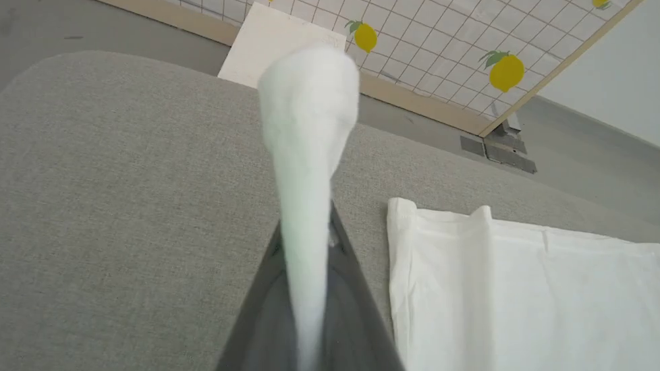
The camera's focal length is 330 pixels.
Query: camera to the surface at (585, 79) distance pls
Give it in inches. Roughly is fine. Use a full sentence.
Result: The surface at (585, 79) appears at a camera distance of 40 inches.
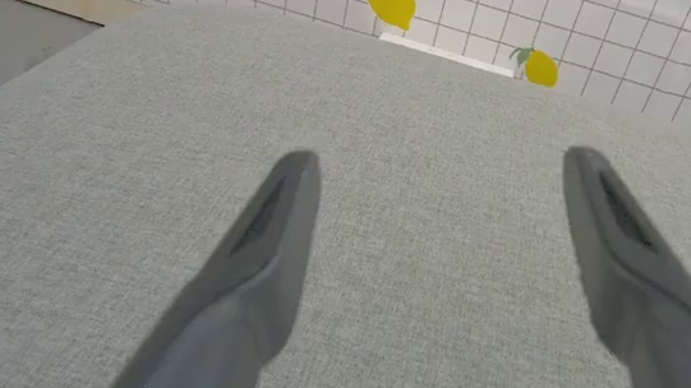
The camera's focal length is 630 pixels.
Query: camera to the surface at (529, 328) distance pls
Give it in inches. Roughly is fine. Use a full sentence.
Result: The surface at (529, 328) appears at a camera distance of 10 inches.
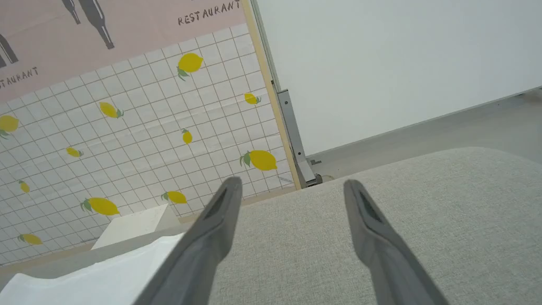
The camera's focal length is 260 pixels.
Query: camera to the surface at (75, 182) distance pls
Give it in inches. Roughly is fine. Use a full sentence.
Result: The surface at (75, 182) appears at a camera distance of 35 inches.
